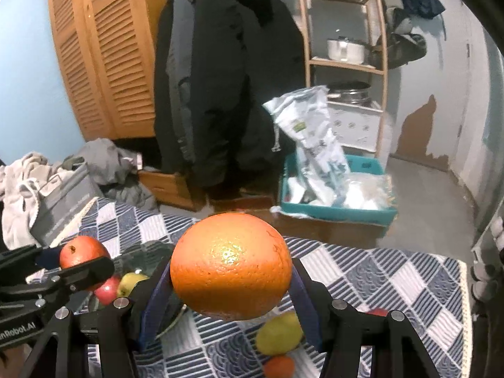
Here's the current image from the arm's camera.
If the arm picks up the red apple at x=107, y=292 and sets it down on the larger orange at x=230, y=265, is its sideways motion in the image leftward?

no

For a person standing opposite the camera and facing it, which side of the larger orange at x=230, y=265 is the red apple on from their point of view, right or left?

right

If air were blown at the teal crate at x=359, y=164 from the outside inward toward the photo's middle, which way would the teal crate at x=359, y=164 be pushed, left or right?

left

Suppose one were moved onto the camera's line of sight to the other, both keeping their distances. Which of the larger orange at x=230, y=265 or the red apple would do the blocking?

the larger orange

If a photographer sorted just the red apple and the larger orange at x=230, y=265 into near and far layers, would the red apple go in the background or the foreground?

the background

Splitting the image down the middle, would the left piece hold more or less of the teal crate at x=359, y=164 than the right piece?

less

